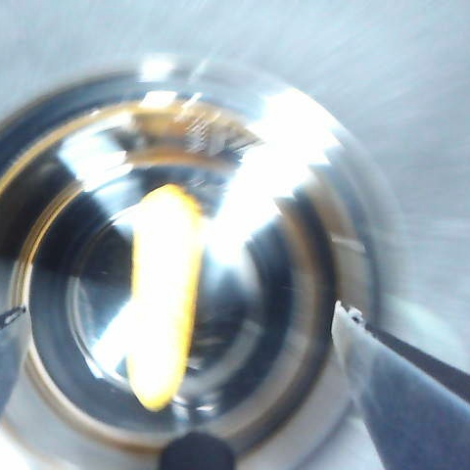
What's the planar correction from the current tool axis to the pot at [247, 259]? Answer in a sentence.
Aligning the claw with the pot at [247, 259] in the gripper frame takes 4.1 centimeters to the right and 5.8 centimeters down.

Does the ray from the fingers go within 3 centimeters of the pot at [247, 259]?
No.

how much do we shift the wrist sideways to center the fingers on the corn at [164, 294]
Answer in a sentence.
For the fingers to line up with the corn at [164, 294], the hand should shift 1.5 centimeters to the left.

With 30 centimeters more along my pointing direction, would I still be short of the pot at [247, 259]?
No.

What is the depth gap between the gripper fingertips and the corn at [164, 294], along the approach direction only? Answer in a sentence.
Looking down the gripper's axis, the fingertips are behind the corn at [164, 294] by 11.2 centimeters.

